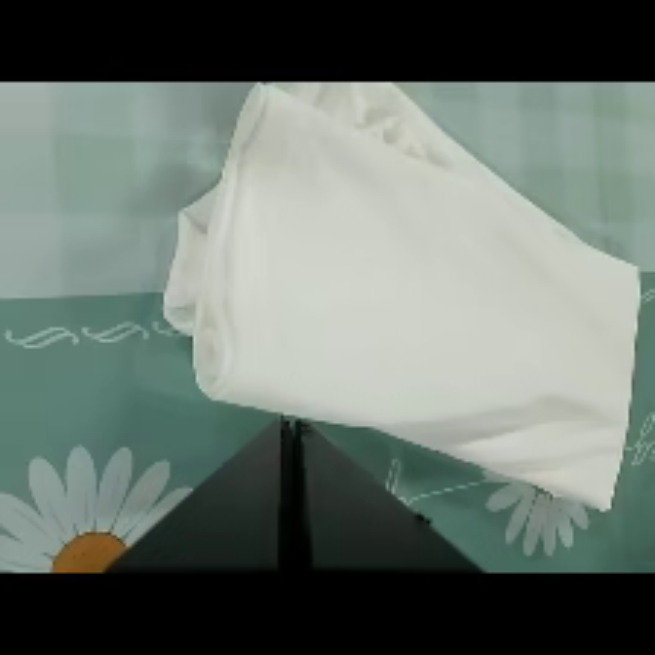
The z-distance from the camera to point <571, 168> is 20.0in.
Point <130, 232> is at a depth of 13.6in.
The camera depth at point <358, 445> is 16.0in.
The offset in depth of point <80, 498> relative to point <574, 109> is -7.2in.
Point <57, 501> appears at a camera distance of 12.8in.
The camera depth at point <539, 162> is 19.4in.
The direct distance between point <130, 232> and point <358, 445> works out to 6.9in.
